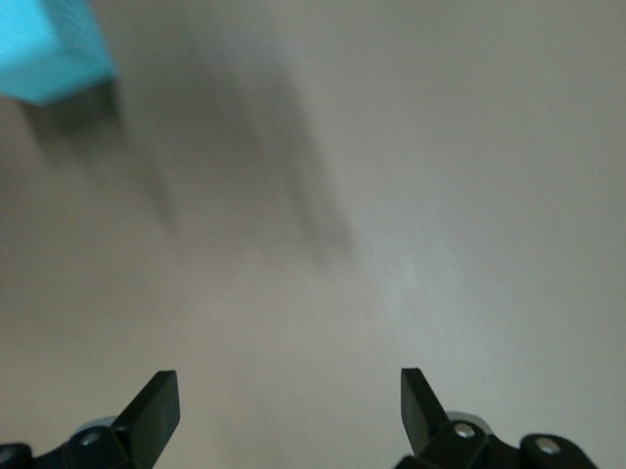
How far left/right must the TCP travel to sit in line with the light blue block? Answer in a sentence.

The lateral offset of the light blue block from the gripper fingertips is 128 mm to the left.

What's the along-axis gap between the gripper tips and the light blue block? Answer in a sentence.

Ignoring sideways offset, the light blue block is ahead of the fingertips along the gripper's axis by 56 mm.

